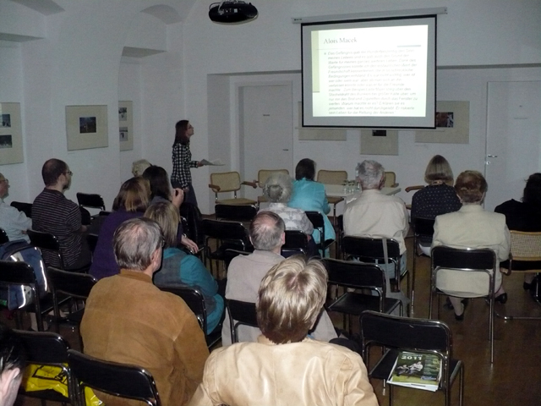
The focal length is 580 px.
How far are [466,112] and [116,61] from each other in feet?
16.7

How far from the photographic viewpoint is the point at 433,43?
25.9 feet

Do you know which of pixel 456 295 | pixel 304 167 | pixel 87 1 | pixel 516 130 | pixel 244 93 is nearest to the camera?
pixel 456 295

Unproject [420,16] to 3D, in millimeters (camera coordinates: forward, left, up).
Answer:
(7910, -2043, 2538)

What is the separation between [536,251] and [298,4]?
5535 millimetres

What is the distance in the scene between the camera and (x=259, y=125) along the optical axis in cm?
1023

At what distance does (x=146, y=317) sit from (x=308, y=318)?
0.84m

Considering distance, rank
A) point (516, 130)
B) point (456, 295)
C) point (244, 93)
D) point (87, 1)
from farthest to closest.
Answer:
point (244, 93)
point (516, 130)
point (87, 1)
point (456, 295)

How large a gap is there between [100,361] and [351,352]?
1.04 metres

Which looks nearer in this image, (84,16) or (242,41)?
(84,16)

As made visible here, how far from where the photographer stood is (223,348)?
1.93 meters

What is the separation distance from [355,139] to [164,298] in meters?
7.32

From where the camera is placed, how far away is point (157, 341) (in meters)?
2.44

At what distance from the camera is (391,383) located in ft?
9.10

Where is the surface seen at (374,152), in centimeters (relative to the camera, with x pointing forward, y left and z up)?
(928, -167, 80)

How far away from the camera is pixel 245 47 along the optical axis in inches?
366

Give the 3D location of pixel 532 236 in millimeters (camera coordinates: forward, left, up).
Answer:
(4660, -2105, -268)

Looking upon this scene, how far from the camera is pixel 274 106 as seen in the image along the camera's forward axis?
10047 millimetres

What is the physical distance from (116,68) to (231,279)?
5490mm

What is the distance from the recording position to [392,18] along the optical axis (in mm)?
7996

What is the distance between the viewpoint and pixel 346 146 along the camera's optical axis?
9484 millimetres

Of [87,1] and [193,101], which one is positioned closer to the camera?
[87,1]

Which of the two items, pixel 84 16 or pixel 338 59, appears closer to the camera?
pixel 84 16
